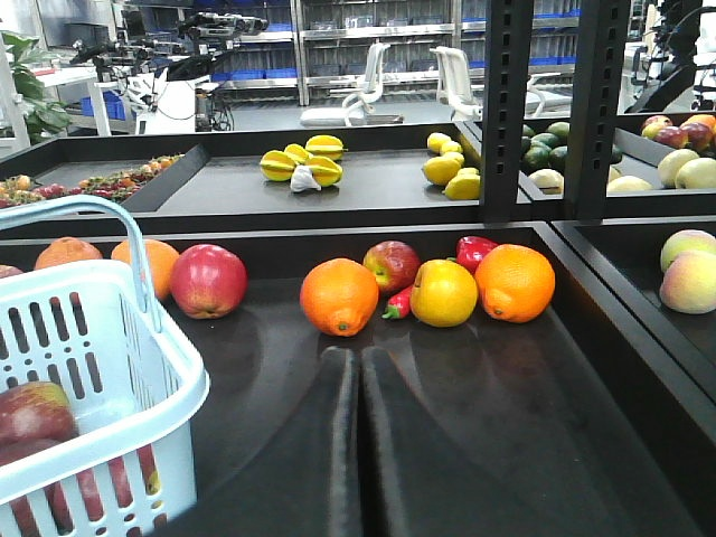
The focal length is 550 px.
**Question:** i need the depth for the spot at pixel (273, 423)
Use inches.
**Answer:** 21.3 inches

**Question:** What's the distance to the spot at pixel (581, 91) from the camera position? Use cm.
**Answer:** 77.7 centimetres

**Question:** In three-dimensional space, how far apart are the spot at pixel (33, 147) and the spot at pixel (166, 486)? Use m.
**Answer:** 1.405 metres

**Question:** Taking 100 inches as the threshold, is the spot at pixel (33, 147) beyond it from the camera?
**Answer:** no

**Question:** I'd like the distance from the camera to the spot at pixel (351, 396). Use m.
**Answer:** 0.096 metres

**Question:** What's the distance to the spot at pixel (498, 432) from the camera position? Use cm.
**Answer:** 51.3 centimetres

